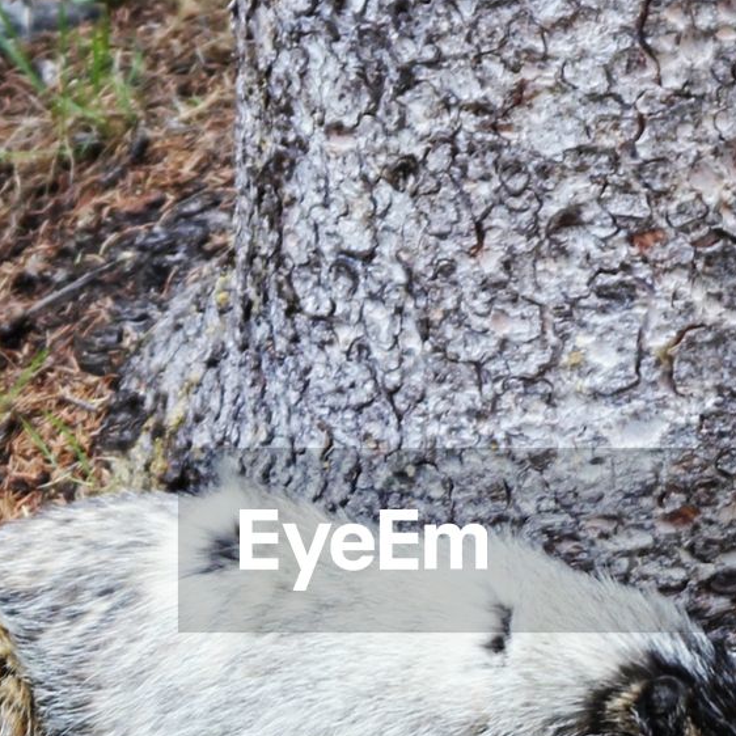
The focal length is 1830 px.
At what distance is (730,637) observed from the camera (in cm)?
407

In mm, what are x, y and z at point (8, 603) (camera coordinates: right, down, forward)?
(-840, 549, 4271)

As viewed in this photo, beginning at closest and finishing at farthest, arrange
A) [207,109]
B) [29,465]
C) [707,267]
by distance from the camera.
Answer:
1. [707,267]
2. [29,465]
3. [207,109]

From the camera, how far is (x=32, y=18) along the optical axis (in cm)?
670

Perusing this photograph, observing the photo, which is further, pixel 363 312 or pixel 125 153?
pixel 125 153

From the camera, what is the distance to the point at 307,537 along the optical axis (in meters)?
4.21

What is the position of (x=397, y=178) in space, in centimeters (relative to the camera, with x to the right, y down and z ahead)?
(6, -41, 400)

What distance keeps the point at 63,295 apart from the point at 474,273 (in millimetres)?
1998

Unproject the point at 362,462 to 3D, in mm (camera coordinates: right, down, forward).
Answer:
(-13, 218, 4184)

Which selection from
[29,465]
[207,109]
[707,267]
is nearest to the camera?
[707,267]

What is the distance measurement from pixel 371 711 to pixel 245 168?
133cm

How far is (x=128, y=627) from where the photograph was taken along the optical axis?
4.15 metres

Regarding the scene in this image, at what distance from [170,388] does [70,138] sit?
4.91 feet

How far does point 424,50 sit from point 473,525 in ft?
3.42

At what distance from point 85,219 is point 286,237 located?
1.80m

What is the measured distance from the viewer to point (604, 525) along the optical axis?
404 centimetres

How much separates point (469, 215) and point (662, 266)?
424 millimetres

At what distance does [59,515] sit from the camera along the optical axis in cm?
449

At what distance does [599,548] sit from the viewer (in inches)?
160

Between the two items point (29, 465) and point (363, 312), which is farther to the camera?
point (29, 465)

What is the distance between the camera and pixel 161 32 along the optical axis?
6536 mm

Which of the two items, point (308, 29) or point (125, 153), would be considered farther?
point (125, 153)

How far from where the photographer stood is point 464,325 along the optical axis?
13.1 feet
